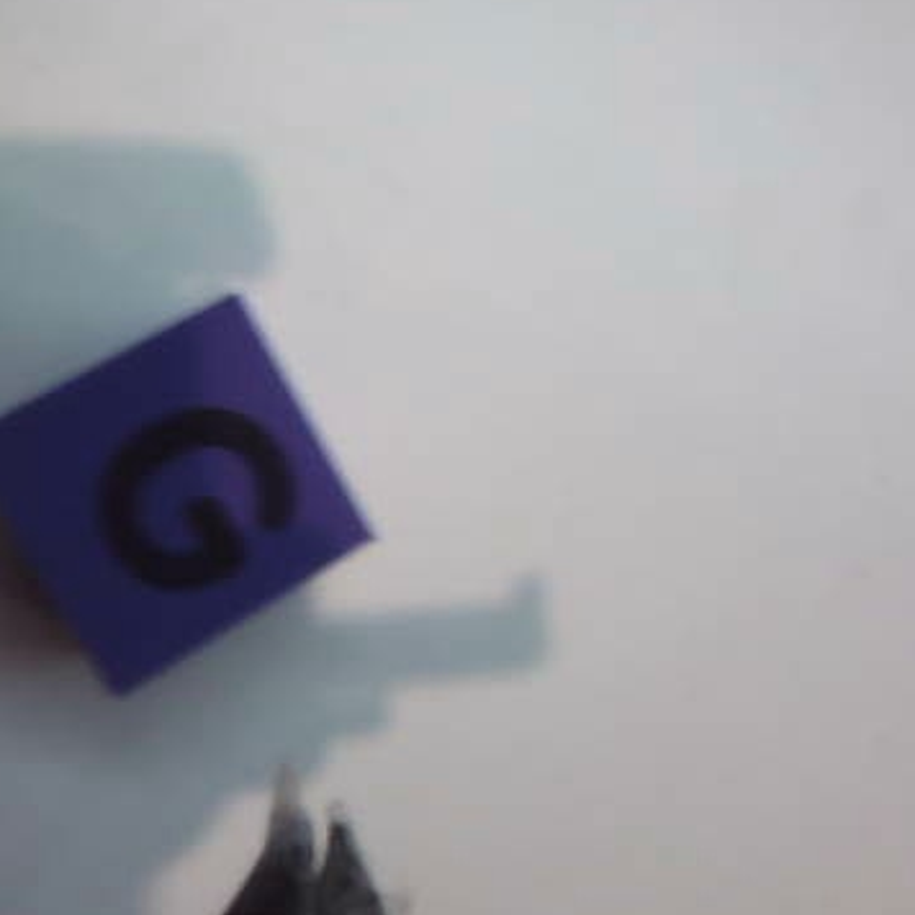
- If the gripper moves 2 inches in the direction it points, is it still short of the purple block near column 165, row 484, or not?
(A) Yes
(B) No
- (A)
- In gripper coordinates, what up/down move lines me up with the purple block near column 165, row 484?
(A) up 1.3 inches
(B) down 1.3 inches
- (B)
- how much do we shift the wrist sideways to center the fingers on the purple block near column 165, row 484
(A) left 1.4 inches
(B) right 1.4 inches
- (A)
